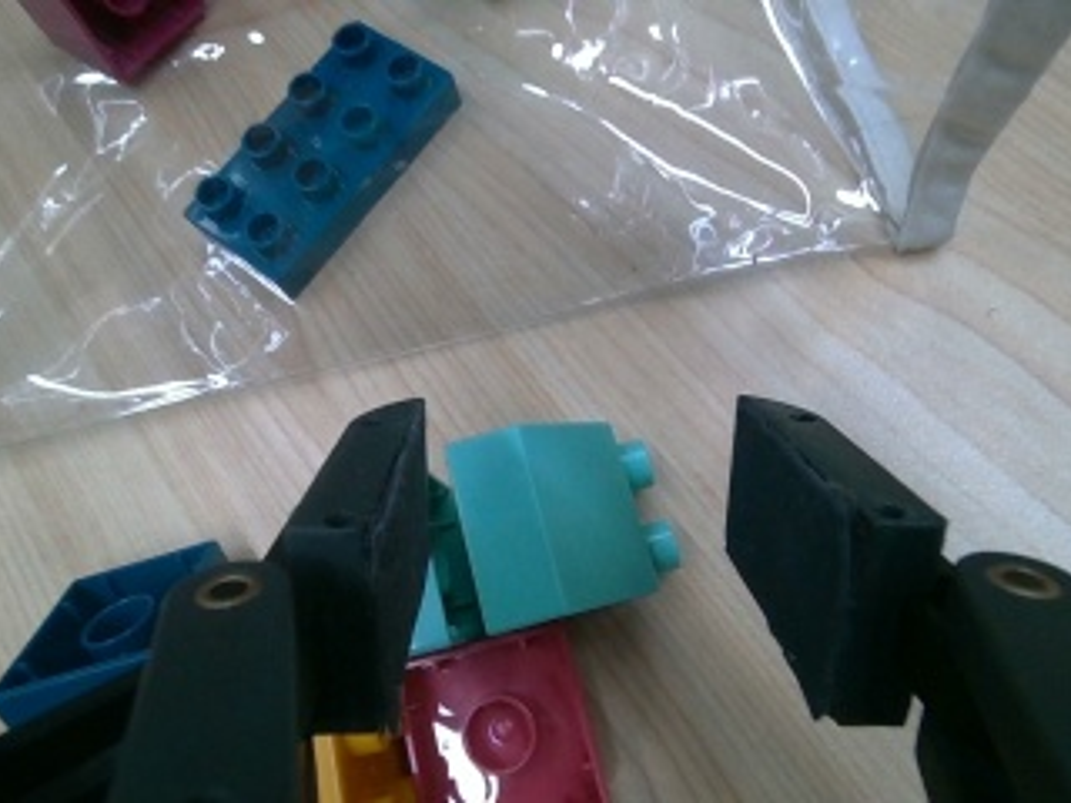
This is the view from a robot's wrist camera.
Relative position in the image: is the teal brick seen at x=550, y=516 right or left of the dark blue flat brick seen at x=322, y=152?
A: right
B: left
A
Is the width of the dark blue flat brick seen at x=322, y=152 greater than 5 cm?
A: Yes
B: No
B
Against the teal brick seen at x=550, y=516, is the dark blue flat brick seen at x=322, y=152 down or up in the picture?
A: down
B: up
B
